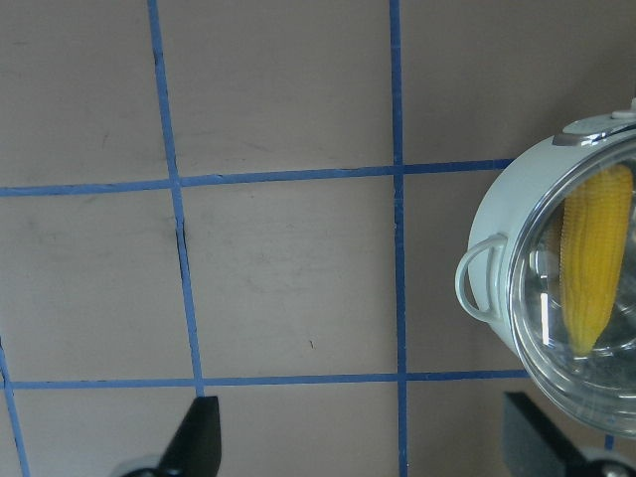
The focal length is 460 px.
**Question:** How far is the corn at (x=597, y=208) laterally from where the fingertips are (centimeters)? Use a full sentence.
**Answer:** With respect to the gripper tips, the lateral displacement of the corn at (x=597, y=208) is 22.2cm right.

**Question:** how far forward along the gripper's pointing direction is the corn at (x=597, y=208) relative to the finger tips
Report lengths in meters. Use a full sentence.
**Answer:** Measured along the approach axis, the fingertips are short of the corn at (x=597, y=208) by 0.235m.

